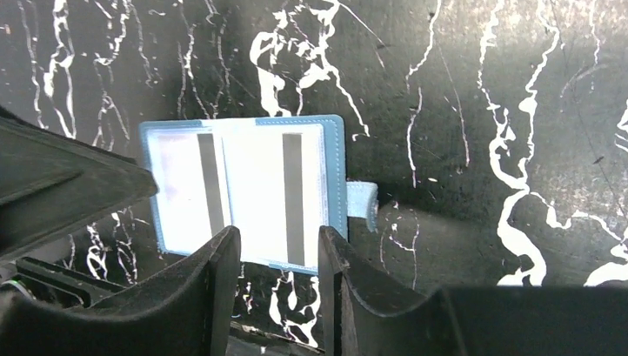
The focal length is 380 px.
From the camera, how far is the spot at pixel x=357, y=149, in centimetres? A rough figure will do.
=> About 22cm
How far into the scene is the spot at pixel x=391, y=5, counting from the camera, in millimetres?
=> About 198mm
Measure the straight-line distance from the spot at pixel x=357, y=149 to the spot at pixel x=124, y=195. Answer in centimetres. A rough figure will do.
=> About 13cm
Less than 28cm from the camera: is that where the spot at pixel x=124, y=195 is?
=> Yes
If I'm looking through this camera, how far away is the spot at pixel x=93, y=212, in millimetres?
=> About 172mm
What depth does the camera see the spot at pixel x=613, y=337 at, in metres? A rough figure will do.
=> About 0.03m
